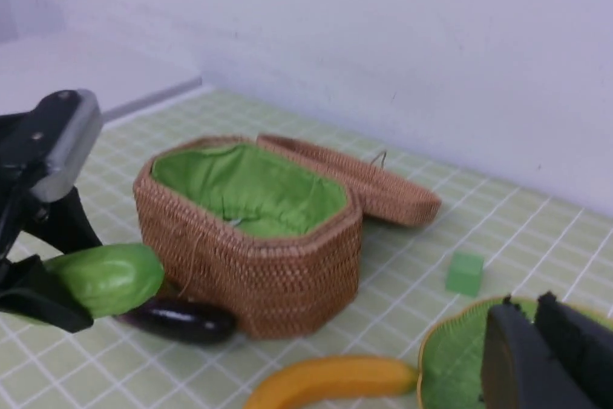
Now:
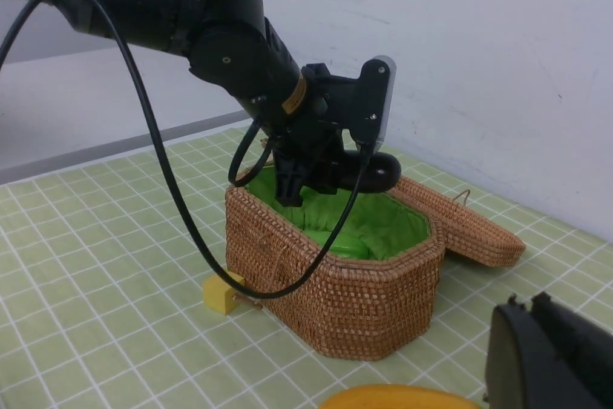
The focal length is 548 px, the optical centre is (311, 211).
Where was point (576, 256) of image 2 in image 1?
[491, 203]
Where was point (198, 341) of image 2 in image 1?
[123, 344]
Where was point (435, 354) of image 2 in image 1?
[365, 319]
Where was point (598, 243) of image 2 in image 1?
[510, 188]
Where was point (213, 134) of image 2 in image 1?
[120, 125]
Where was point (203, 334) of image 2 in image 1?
[127, 336]
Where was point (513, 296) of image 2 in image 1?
[435, 251]
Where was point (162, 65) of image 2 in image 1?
[57, 57]
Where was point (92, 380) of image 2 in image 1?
[12, 403]
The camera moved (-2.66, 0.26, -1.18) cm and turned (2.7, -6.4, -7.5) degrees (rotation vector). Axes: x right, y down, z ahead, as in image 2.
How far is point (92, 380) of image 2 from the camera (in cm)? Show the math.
In image 1: (12, 403)
Lens distortion: small
With the camera's turn undone = (12, 403) rotated by (-2.7, 6.4, 7.5) degrees = (60, 386)
Shift in x = 60 - 92 = -32 px
Pixels from centre = 60 - 311 = -251 px
Depth = (focal length * move right - pixels from centre * move ahead) / shift = (548 * (-2.66) - (-251) * (-1.18)) / (-32) = (-1457.68 - 296.18) / (-32) = -1753.86 / (-32) = 54.8 cm
